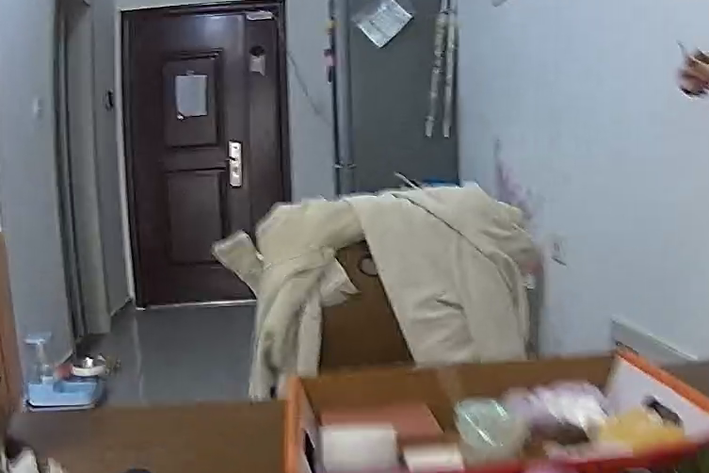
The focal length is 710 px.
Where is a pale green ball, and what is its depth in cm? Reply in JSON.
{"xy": [487, 429], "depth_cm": 55.0}
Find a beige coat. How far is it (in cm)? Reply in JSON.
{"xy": [421, 269], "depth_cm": 128.5}
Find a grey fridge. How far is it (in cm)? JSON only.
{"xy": [393, 80], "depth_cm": 307.8}
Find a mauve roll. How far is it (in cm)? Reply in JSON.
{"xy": [557, 405], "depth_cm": 61.6}
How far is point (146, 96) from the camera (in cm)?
450.0
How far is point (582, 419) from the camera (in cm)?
56.8
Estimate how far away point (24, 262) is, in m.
2.78
